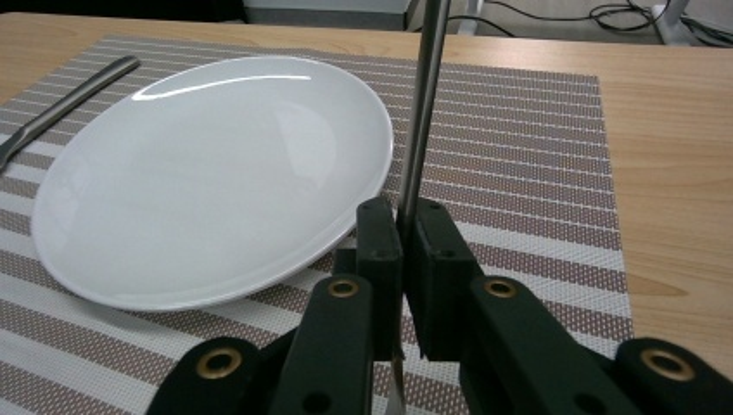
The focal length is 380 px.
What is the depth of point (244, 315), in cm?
17.0
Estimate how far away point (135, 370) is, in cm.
15.8
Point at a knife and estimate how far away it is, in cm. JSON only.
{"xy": [125, 64], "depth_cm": 32.1}
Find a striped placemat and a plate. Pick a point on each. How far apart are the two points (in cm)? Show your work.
Striped placemat: at (517, 166), depth ≈ 21.3 cm
Plate: at (204, 189), depth ≈ 21.7 cm
Gap in the image plane ≈ 18.0 cm
Depth gap = 21.7 − 21.3 = 0.4 cm
Distance = √(gap in the image plane² + depth gap²) = √(18.0² + 0.4²) = 18.0 cm
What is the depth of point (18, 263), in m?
0.199
